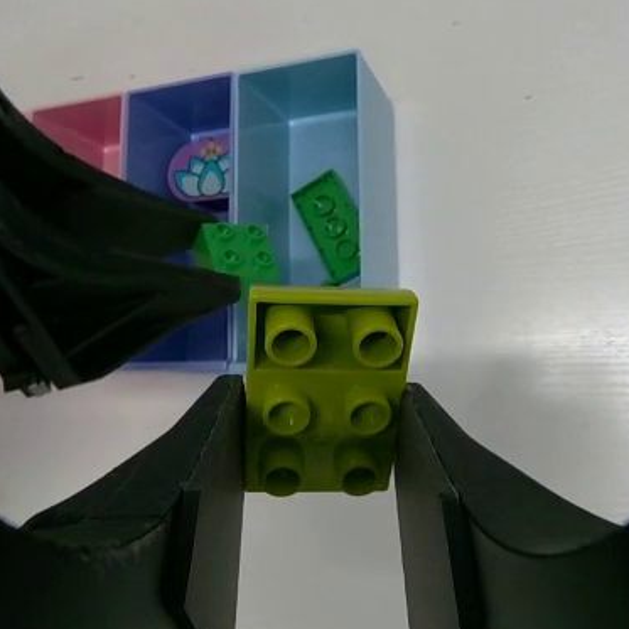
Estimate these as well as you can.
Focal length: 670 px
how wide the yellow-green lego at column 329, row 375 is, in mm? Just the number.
31

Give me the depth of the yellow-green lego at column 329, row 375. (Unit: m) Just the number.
0.129

